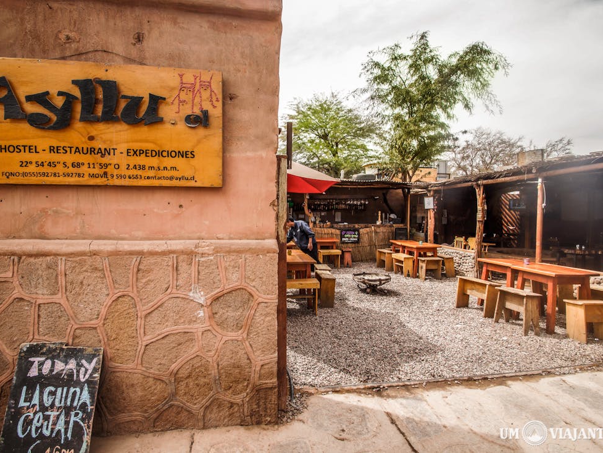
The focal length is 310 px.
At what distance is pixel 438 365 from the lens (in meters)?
4.13

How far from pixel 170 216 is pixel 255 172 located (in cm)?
78

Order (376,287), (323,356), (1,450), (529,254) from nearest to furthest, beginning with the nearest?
(1,450) < (323,356) < (376,287) < (529,254)

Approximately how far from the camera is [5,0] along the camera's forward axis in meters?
2.24

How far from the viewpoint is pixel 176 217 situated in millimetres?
2492

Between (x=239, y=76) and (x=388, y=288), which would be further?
(x=388, y=288)

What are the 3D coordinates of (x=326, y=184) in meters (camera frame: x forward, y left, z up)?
(6.52, -0.51, 0.87)

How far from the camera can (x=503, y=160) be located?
24346 mm

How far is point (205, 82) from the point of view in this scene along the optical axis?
246 centimetres

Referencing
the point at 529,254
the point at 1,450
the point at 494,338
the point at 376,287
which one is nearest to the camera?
the point at 1,450

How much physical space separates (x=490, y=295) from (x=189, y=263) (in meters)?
6.01

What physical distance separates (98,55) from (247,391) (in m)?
2.93

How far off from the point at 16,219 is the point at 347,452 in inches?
122

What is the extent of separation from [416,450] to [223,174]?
2631mm

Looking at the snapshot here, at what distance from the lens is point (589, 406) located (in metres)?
3.19

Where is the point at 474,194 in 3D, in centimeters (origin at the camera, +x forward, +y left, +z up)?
(1653, -883, 162)

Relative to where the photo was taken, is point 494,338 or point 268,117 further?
point 494,338

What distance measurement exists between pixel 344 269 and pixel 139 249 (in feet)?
31.7

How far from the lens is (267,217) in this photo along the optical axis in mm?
2641

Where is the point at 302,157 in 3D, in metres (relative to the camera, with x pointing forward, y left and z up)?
(25.16, -0.04, 5.51)

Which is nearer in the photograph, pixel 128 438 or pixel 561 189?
pixel 128 438

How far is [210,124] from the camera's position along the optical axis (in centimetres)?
247

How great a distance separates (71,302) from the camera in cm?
234
